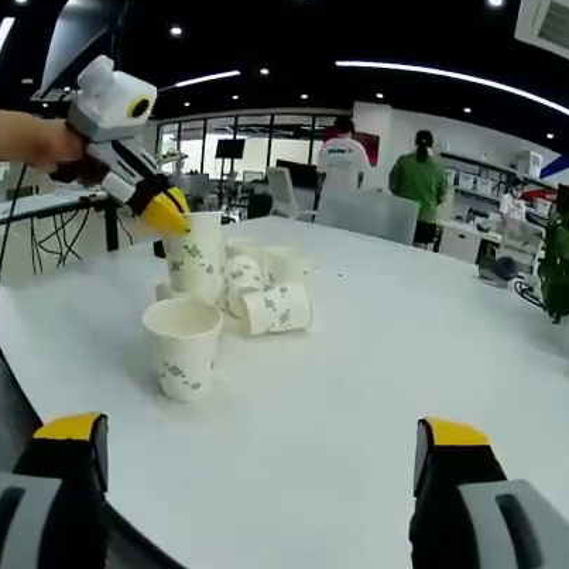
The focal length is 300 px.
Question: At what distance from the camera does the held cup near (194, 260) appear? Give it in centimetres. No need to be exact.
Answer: 30 centimetres.

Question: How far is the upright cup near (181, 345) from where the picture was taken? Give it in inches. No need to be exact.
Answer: 9 inches.

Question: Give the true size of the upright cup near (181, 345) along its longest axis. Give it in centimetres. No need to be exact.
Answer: 10 centimetres.

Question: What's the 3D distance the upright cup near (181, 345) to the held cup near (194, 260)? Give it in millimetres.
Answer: 103 millimetres.

